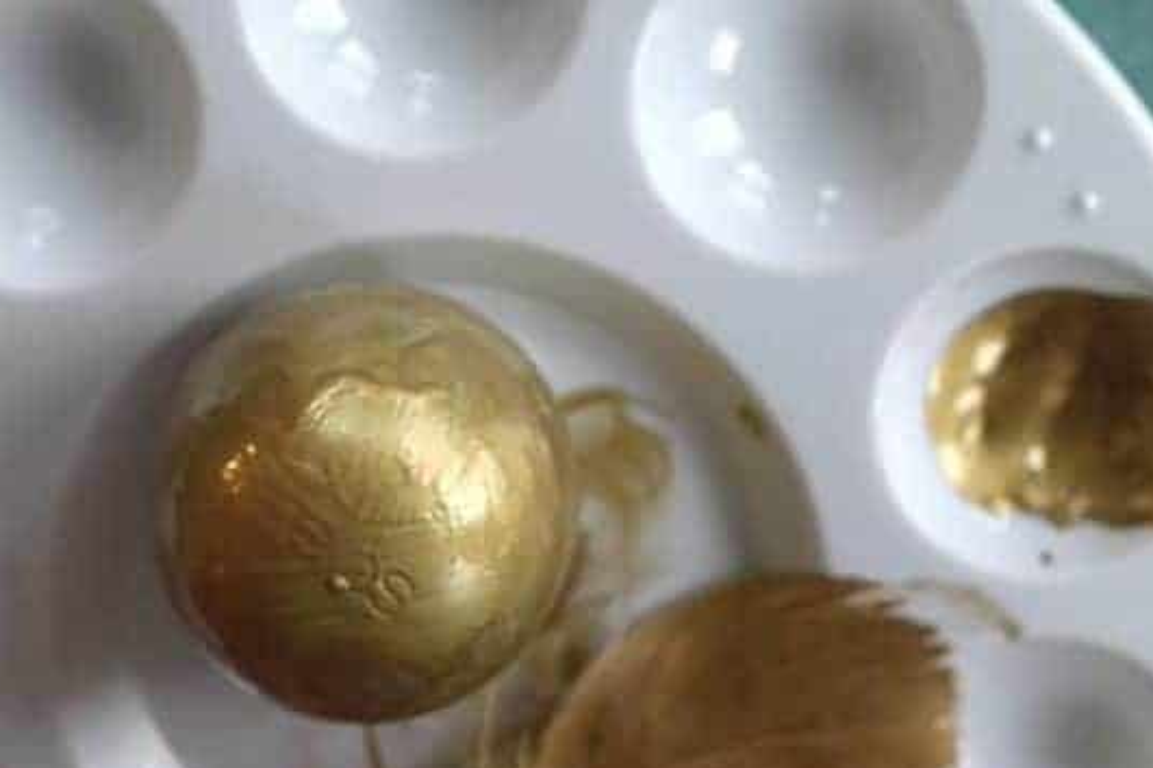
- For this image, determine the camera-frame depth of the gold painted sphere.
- about 12 inches
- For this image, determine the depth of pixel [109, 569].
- about 14 inches
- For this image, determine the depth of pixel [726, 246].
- about 13 inches
